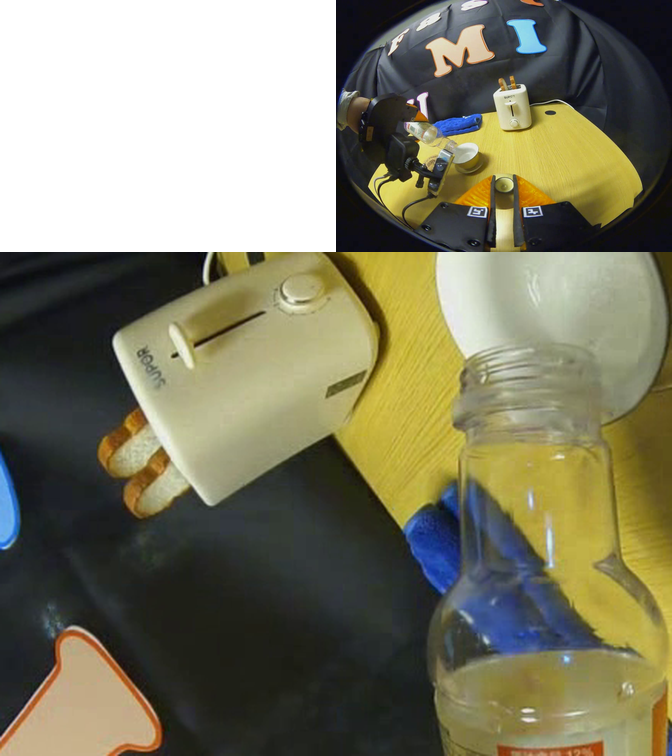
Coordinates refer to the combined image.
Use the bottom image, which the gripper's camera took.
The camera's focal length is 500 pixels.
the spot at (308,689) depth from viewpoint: 47.0 centimeters
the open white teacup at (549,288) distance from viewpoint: 15.2 centimeters
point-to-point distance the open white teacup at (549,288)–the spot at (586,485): 10.6 centimeters
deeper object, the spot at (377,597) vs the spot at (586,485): The spot at (377,597)
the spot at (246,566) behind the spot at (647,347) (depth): 39.7 centimeters
